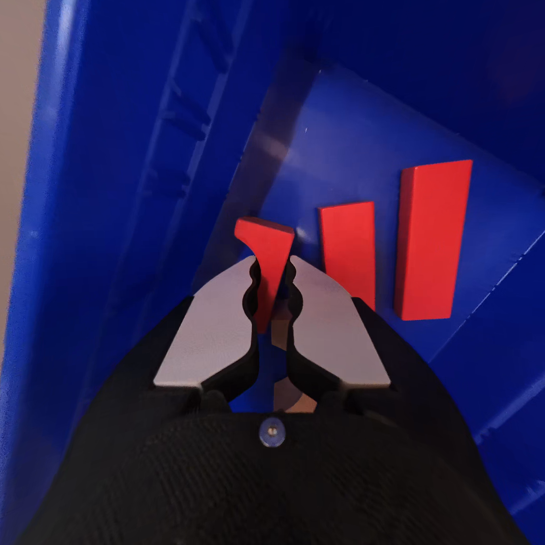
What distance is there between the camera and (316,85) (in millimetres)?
121

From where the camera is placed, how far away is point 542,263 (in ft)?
0.436

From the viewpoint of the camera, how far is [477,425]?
0.427 ft

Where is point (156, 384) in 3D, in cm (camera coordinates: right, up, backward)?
(-3.2, -3.1, -6.3)

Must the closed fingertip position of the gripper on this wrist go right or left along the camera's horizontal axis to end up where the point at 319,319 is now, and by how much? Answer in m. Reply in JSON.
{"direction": "right", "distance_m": 0.017}

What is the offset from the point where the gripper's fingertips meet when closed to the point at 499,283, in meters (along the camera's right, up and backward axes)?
(0.147, -0.014, -0.004)

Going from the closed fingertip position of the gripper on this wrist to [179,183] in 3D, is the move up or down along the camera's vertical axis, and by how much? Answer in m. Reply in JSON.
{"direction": "up", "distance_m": 0.027}

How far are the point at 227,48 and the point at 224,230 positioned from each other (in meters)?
0.087

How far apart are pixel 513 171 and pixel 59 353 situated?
225 millimetres

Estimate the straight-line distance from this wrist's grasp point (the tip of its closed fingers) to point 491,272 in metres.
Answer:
0.141

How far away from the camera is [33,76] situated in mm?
127

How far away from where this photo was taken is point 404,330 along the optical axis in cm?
16.3

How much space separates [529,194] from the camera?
13.2 cm

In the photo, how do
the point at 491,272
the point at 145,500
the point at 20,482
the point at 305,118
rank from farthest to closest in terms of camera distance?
1. the point at 491,272
2. the point at 305,118
3. the point at 20,482
4. the point at 145,500

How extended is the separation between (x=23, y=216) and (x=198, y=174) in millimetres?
62

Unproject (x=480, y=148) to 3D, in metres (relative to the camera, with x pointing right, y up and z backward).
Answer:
(0.114, 0.068, -0.125)

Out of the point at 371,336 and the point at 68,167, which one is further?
the point at 371,336

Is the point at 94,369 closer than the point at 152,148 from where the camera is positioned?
No

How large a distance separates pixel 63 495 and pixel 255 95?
149 millimetres

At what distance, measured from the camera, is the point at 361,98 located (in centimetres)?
12.2

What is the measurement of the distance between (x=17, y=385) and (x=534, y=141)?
0.708ft

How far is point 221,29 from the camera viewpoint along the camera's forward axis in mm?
69

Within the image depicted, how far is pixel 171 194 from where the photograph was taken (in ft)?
0.282

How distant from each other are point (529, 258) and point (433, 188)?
8.3cm

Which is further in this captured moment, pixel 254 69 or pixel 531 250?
pixel 531 250

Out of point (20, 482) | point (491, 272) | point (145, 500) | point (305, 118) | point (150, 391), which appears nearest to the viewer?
point (145, 500)

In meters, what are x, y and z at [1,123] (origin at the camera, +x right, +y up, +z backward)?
(-0.160, 0.088, -0.135)
